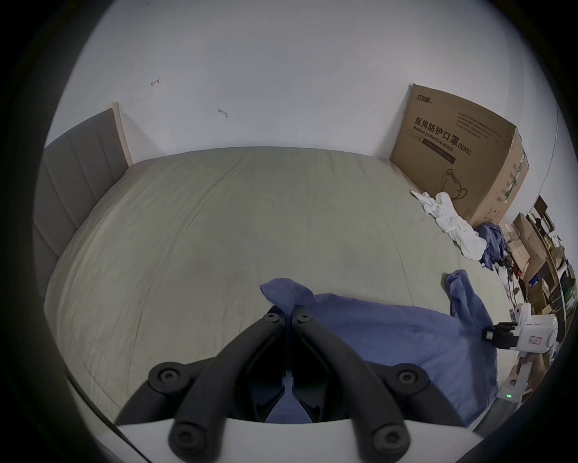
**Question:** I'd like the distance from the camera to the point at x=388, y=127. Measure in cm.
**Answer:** 72.2cm or so.

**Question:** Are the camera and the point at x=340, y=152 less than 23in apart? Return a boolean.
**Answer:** False

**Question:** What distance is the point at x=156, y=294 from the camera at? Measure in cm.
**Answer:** The camera is 23.4cm from the point at x=156, y=294.

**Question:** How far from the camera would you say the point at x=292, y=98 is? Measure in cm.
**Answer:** It's roughly 60.8cm from the lens.

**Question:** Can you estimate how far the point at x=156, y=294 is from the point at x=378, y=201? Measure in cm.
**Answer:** Around 62.1cm.

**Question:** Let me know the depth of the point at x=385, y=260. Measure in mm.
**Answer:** It's roughly 335mm from the lens.

